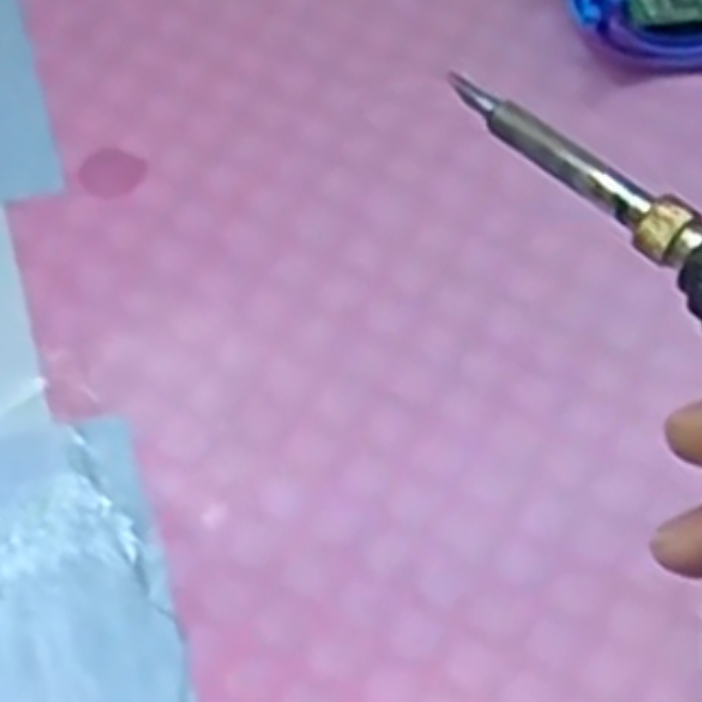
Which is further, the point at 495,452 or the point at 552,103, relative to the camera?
the point at 552,103

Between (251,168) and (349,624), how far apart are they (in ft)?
0.491

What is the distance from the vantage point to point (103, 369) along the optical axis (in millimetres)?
420

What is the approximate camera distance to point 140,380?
419 mm

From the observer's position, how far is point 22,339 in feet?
1.391

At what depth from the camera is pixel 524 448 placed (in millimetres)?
422

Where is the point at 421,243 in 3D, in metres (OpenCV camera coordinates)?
(0.021, -0.033, 0.448)

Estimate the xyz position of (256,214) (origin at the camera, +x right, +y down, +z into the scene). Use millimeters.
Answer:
(-29, -42, 452)

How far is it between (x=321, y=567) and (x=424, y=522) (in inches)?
1.24

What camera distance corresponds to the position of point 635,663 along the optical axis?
1.279 ft

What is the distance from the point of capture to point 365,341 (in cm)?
43.3

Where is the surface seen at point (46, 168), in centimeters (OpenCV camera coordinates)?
(-9.5, -5.7, 45.8)

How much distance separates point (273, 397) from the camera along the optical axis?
419 mm

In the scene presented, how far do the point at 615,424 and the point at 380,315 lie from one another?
2.93 inches

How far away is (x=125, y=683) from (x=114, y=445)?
0.067m

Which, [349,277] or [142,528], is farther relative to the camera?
[349,277]

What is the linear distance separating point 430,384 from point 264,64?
0.128 m

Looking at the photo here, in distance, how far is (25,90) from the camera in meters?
0.474

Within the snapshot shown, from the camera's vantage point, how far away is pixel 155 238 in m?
0.446

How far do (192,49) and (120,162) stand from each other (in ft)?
0.170

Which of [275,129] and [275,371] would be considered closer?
[275,371]
